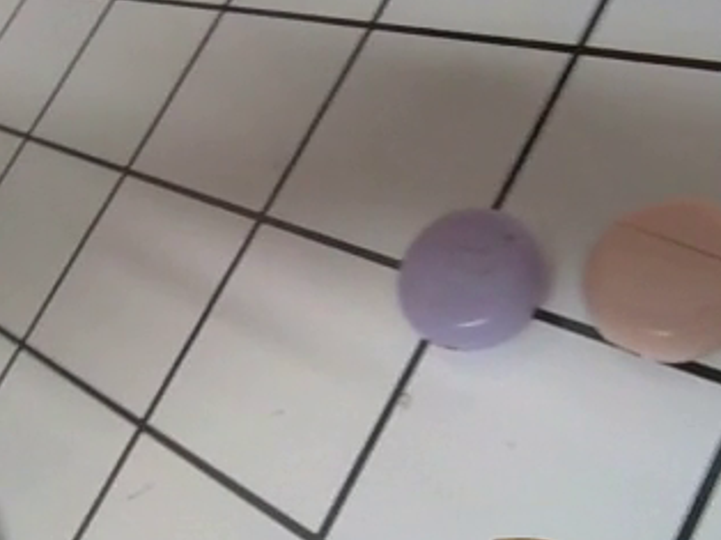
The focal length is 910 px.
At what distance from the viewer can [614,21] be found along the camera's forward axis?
34.4 cm

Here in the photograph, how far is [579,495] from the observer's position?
27.5 cm

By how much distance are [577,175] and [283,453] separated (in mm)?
141

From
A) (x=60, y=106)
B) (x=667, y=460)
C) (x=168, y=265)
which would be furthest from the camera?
(x=60, y=106)

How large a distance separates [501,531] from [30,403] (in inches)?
9.09

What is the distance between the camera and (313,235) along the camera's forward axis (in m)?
0.367

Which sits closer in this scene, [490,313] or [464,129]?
[490,313]

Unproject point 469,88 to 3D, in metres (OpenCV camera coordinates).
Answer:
(0.042, -0.071, 0.362)

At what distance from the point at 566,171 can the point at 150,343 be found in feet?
0.602

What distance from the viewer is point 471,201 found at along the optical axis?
33.8cm

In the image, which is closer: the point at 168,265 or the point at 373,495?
the point at 373,495

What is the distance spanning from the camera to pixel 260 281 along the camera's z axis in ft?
1.215

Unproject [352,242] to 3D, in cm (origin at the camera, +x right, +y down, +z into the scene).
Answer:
(-0.4, -1.1, 35.7)

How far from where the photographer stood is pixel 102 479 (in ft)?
1.192

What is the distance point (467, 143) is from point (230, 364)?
0.410 ft

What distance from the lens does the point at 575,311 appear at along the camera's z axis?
0.300m

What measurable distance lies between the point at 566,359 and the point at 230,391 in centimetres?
12.9

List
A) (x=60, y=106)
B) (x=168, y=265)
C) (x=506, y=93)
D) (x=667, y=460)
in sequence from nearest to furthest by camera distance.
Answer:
(x=667, y=460) → (x=506, y=93) → (x=168, y=265) → (x=60, y=106)

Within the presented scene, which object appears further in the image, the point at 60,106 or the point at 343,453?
the point at 60,106

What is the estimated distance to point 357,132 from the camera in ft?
1.252

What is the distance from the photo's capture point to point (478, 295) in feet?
0.976

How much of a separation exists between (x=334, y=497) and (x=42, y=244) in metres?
0.228

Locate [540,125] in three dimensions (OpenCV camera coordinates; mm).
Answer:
(64, -52, 339)
